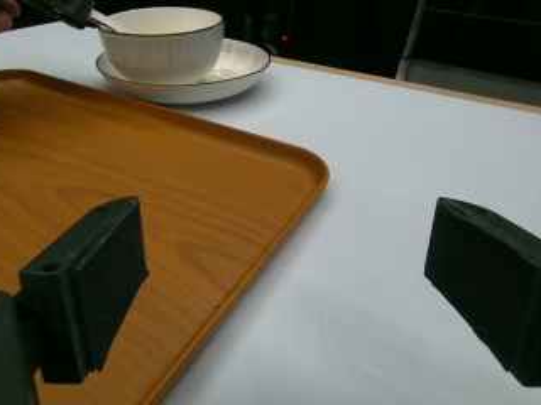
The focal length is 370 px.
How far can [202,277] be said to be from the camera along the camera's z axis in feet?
0.597

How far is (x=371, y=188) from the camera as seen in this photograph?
0.846 feet

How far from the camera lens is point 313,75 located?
439mm

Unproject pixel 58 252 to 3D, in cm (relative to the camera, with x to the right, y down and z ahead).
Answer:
(-3.9, 0.9, 6.6)

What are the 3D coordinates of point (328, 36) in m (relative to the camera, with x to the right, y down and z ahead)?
(0.259, -0.742, 1.646)

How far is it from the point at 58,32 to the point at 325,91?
41.5cm

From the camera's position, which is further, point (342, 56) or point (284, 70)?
point (342, 56)

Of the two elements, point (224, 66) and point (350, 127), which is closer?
point (350, 127)

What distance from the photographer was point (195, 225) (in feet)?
0.694

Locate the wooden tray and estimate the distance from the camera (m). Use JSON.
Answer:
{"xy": [22, 152], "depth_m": 0.266}

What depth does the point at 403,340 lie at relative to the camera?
0.542 ft

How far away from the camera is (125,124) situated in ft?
1.012

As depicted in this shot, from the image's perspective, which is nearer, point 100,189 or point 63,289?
point 63,289

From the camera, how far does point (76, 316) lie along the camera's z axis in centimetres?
6.4

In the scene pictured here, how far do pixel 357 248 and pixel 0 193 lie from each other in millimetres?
224

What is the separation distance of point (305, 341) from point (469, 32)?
1.612 meters

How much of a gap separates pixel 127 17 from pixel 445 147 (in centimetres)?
32.6

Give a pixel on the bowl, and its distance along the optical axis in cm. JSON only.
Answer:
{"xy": [161, 43], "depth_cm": 30.0}

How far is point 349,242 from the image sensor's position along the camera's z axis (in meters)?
0.213
